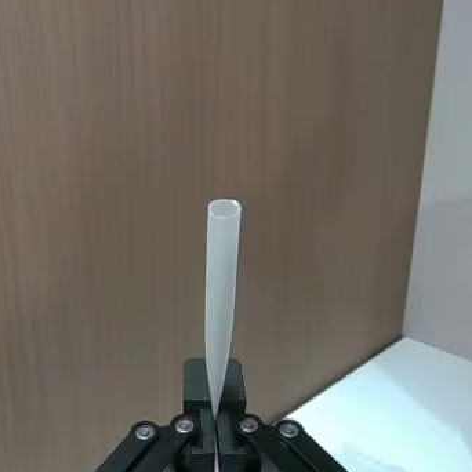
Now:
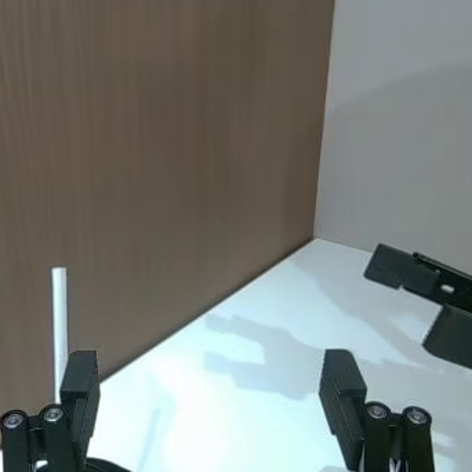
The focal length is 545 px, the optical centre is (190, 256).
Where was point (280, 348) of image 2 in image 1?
[357, 468]
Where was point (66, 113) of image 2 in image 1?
[155, 248]
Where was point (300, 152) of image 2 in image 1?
[390, 254]
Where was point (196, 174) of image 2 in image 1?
[279, 287]
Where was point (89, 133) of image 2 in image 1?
[175, 262]
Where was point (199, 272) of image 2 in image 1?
[278, 378]
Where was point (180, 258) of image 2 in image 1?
[259, 367]
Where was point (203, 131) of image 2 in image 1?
[288, 247]
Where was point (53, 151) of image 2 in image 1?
[140, 282]
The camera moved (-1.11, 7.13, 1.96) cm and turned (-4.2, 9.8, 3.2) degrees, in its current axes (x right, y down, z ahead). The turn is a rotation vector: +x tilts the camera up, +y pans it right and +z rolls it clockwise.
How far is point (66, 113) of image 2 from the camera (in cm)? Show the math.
Same point in image 1: (155, 248)
Lens distortion: small
With the camera's turn undone = (155, 248) rotated by (4.2, -9.8, -3.2) degrees = (58, 212)
Disparity in y = 212 - 113 = 99 px
Pixels from centre = 212 - 256 = -44 px
Depth = (focal length * move down - pixels from centre * move ahead) / disparity = (545 * 7.13 - (-44) * 1.96) / 99 = (3885.85 - (-86.24)) / 99 = 3972.09 / 99 = 40.1 cm
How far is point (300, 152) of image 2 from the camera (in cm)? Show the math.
Same point in image 1: (390, 254)
Lens distortion: small
With the camera's turn undone = (390, 254) rotated by (4.2, -9.8, -3.2) degrees = (289, 207)
Disparity in y = 207 - 152 = 55 px
Pixels from centre = 207 - 256 = -49 px
Depth = (focal length * move down - pixels from centre * move ahead) / disparity = (545 * 7.13 - (-49) * 1.96) / 55 = (3885.85 - (-96.04)) / 55 = 3981.89 / 55 = 72.4 cm
